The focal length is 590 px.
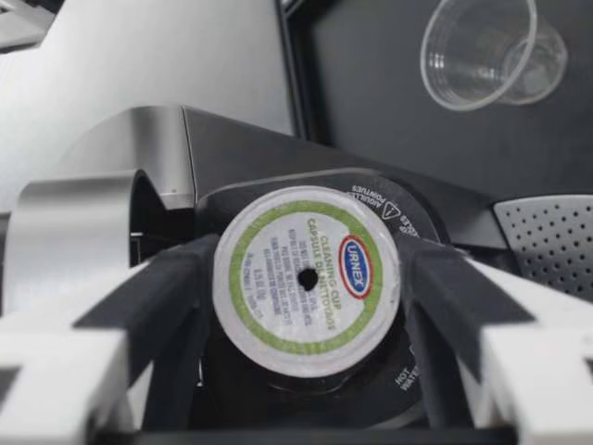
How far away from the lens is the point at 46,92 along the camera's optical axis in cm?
71.1

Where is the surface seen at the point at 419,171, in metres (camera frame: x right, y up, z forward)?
(0.087, 0.040, 0.494)

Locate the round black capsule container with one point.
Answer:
(371, 190)

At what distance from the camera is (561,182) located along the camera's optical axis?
0.394 m

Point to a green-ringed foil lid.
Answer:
[305, 277]

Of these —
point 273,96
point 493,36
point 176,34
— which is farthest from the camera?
point 176,34

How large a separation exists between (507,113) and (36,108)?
54.6cm

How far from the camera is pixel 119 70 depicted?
0.768 meters

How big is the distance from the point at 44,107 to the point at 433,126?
48.3 centimetres

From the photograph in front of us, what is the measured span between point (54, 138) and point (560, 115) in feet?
1.874

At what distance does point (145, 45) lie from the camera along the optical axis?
0.777m

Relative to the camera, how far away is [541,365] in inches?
2.46

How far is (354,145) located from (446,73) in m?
0.167

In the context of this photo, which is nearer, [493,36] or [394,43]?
[493,36]

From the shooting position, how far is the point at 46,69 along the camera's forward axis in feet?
2.341

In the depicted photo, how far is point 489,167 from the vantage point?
1.439 ft

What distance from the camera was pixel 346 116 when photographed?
57.2 centimetres

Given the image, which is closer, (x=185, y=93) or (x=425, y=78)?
(x=425, y=78)

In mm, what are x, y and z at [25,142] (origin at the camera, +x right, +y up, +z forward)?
(-334, 89, 681)
